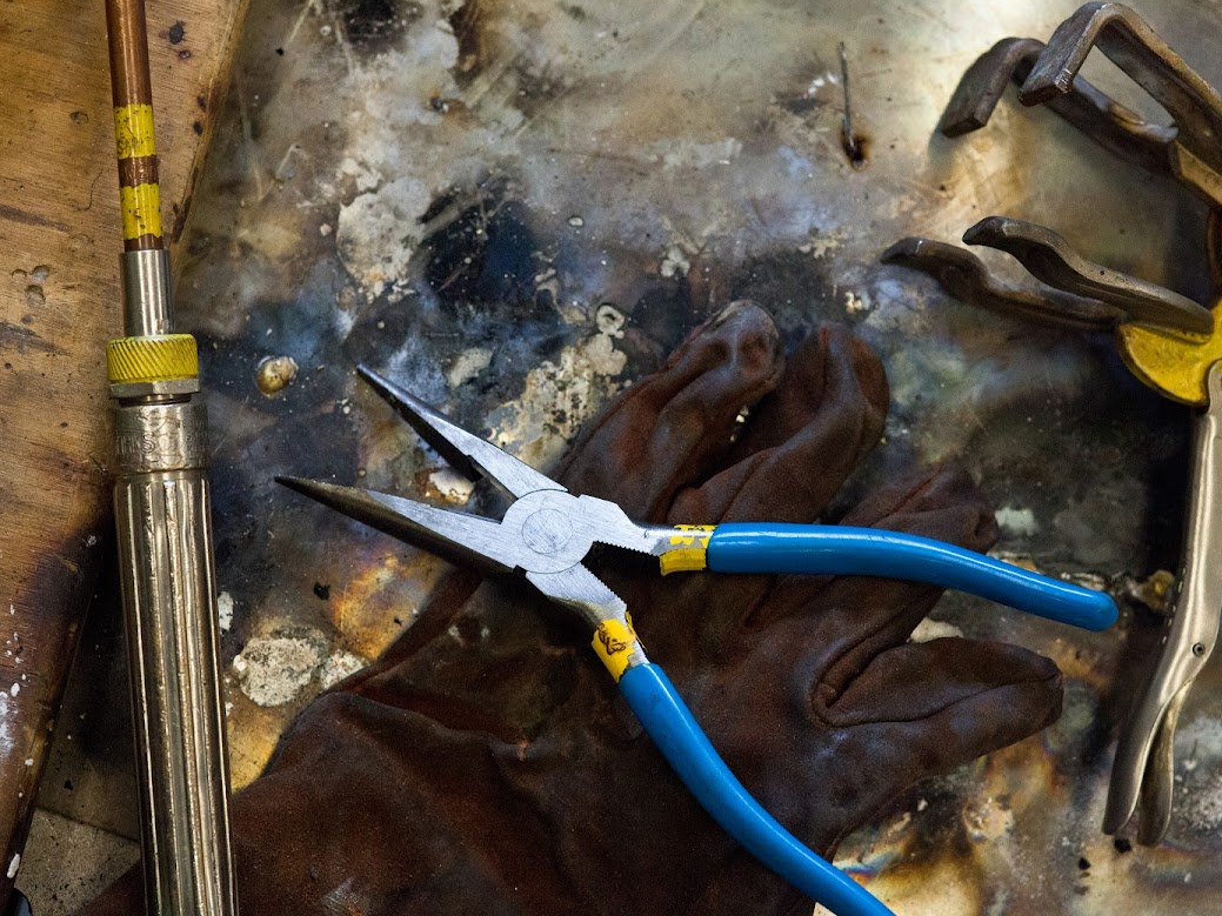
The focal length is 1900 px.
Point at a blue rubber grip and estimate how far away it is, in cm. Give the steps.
Pixel: (902, 567)
Edges: (713, 533), (1116, 606)
Size in pixels = sqrt((1116 - 713)**2 + (606 - 533)**2) = 410 px
True size ~ 10.7 cm
Depth = focal length * true size / size in pixels = 1900 * 10.7 / 410 = 49.6 cm
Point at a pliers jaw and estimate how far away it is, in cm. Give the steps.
Pixel: (522, 528)
Edges: (280, 477), (666, 568)
Size in pixels = sqrt((666 - 280)**2 + (568 - 477)**2) = 397 px
True size ~ 10.2 cm
Depth = focal length * true size / size in pixels = 1900 * 10.2 / 397 = 48.8 cm
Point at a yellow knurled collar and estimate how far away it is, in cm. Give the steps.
Pixel: (153, 358)
Edges: (108, 362), (197, 355)
Size in pixels = sqrt((197 - 108)**2 + (362 - 355)**2) = 89 px
True size ~ 2.2 cm
Depth = focal length * true size / size in pixels = 1900 * 2.2 / 89 = 47.0 cm
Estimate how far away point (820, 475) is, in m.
0.52
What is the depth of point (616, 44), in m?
0.55
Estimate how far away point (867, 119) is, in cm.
55.5
